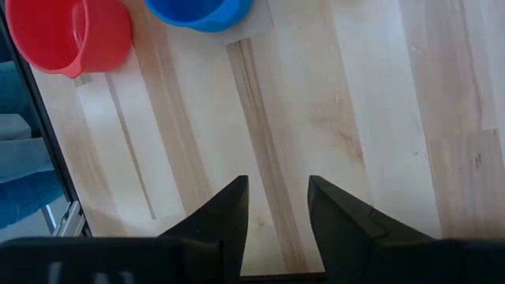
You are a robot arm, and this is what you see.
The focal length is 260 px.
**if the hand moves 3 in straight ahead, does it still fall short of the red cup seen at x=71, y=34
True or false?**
true

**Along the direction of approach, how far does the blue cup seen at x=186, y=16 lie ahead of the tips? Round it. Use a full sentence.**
In the gripper's forward direction, the gap from the tips to the blue cup seen at x=186, y=16 measures 0.12 m.

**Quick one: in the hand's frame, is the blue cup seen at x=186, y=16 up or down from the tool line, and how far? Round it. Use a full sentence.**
The up/down offset of the blue cup seen at x=186, y=16 from the tool axis, in the tool frame, is 0.08 m up.

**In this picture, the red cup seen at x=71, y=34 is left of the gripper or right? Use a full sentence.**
Aligning the TCP with the red cup seen at x=71, y=34 requires a shift to the left.

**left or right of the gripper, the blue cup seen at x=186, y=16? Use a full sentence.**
Relative to my fingers, the blue cup seen at x=186, y=16 is on my left.

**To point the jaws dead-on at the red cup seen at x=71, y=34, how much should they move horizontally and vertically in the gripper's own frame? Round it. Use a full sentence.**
To center the red cup seen at x=71, y=34 on the tool axis, the gripper moves 0.18 m left and 0.07 m up.

